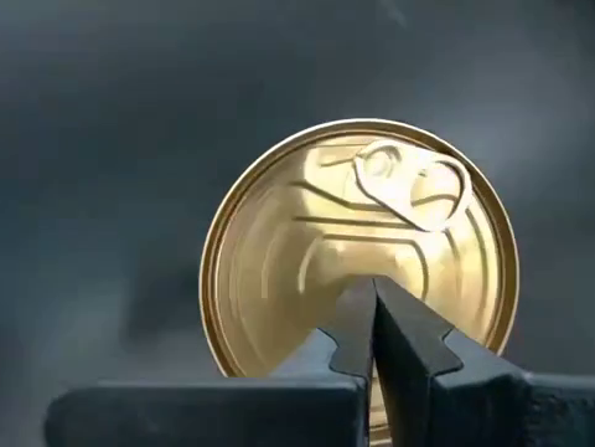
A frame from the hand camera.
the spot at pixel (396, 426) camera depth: 78 millimetres
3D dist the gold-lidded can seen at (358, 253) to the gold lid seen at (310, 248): 14 millimetres
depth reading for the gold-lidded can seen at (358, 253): 119 millimetres
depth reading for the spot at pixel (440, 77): 128 millimetres
